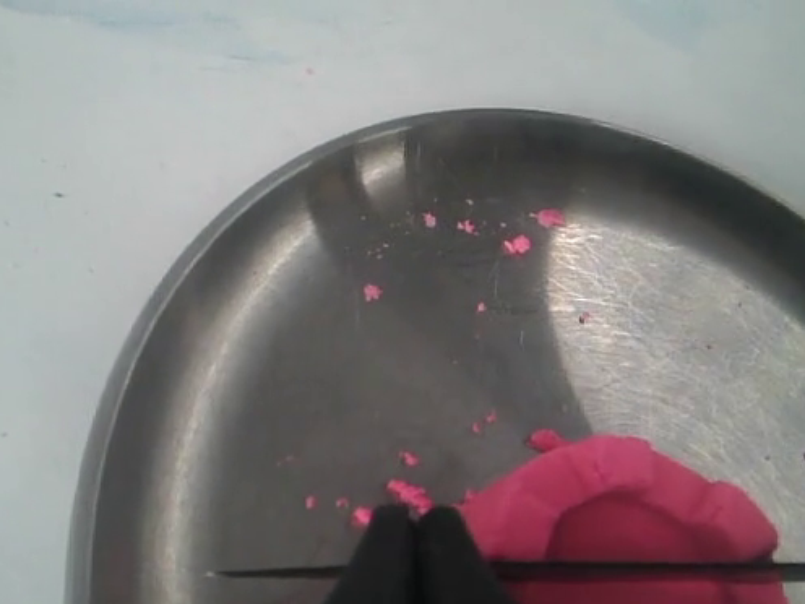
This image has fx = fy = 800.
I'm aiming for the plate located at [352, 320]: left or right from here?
left
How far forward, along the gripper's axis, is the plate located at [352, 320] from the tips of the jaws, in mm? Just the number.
90
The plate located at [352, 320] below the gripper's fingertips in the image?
no
